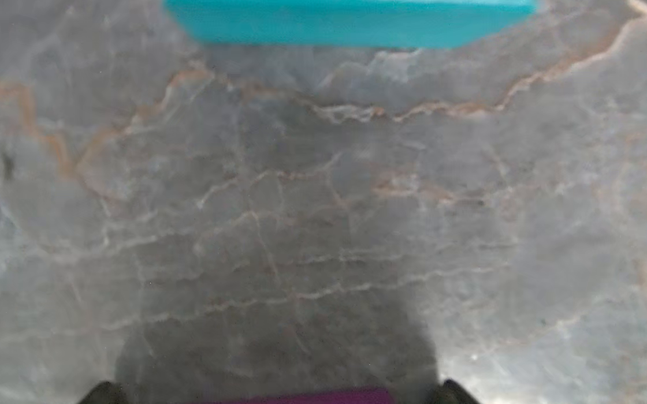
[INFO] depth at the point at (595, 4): 94 mm
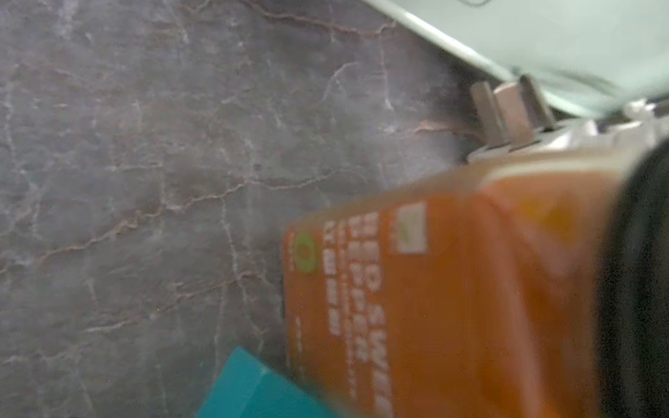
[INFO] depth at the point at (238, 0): 125 mm
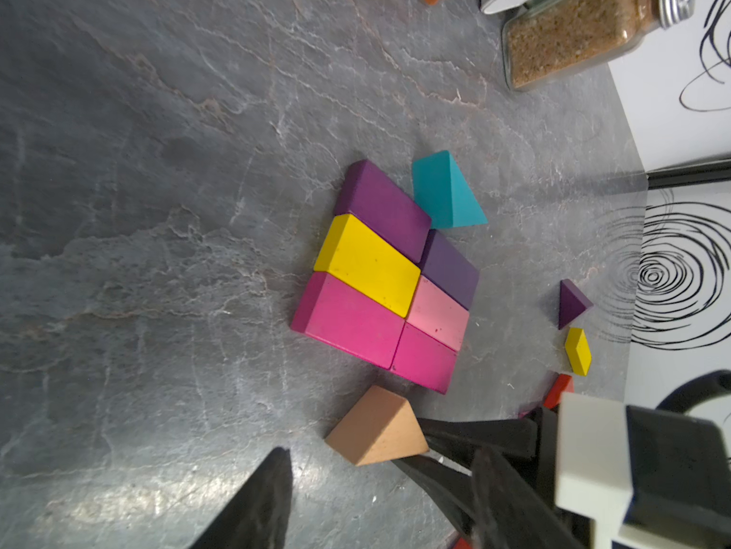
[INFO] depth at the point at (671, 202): 703 mm
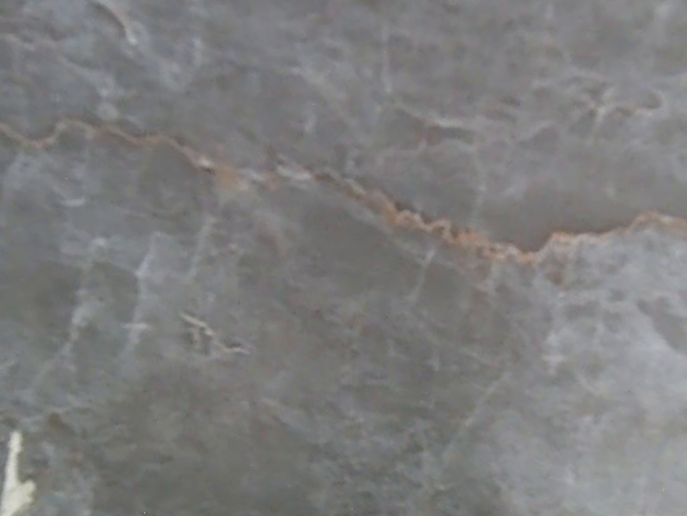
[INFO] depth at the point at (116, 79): 87 mm
